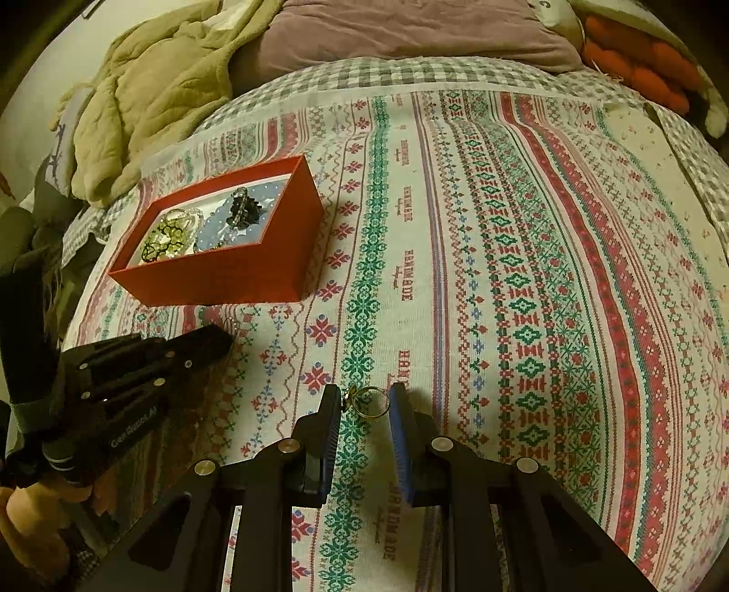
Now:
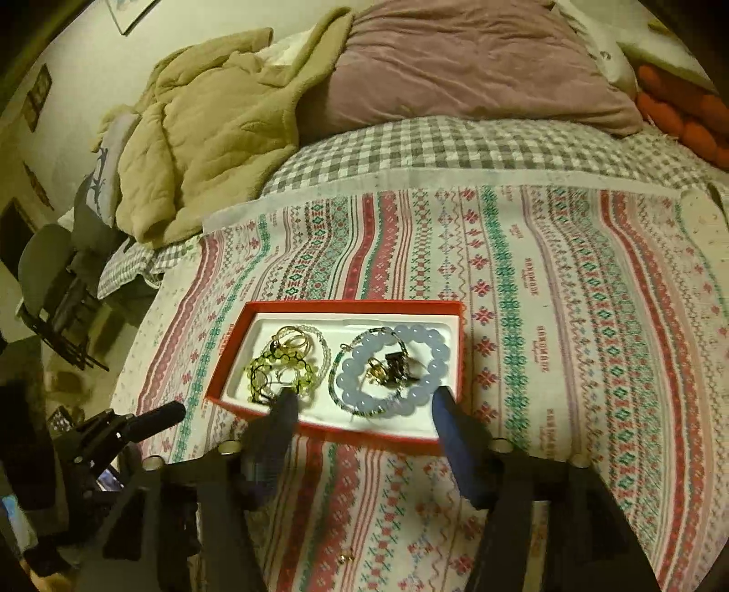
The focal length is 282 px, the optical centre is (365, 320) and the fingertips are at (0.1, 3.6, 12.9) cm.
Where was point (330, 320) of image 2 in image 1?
[208, 198]
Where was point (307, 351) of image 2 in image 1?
[188, 225]
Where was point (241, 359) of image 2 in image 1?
[141, 244]
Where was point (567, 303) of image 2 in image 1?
[442, 179]
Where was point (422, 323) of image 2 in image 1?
[273, 181]
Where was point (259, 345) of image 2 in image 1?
[154, 228]
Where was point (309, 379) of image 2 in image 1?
[181, 241]
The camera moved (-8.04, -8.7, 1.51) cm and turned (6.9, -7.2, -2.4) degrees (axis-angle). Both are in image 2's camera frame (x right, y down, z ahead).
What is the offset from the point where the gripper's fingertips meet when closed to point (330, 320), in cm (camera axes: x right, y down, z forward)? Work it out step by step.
Match in image 1: (208, 198)
Lens distortion: too large to triangulate
Depth ≈ 21.5 cm
Right of the camera = (x - centre x) * depth / focal length = (330 - 365) * 21.5 / 282 = -2.7 cm
Down from the camera = (y - centre y) * depth / focal length = (320 - 320) * 21.5 / 282 = 0.0 cm
Offset = (right, down, depth) - fingertips = (-2.7, 0.0, 21.5) - (0.1, 3.6, 12.9) = (-2.8, -3.6, 8.6) cm
Between the fingers? no
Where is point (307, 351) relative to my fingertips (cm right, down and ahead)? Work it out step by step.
Match in image 1: (188, 225)
Lens distortion: too large to triangulate
Depth ≈ 21.2 cm
Right of the camera = (x - centre x) * depth / focal length = (307 - 365) * 21.2 / 282 = -4.4 cm
Down from the camera = (y - centre y) * depth / focal length = (351 - 320) * 21.2 / 282 = 2.3 cm
Offset = (right, down, depth) - fingertips = (-4.4, 2.3, 21.2) - (0.1, 3.6, 12.9) = (-4.5, -1.3, 8.3) cm
Between the fingers? no
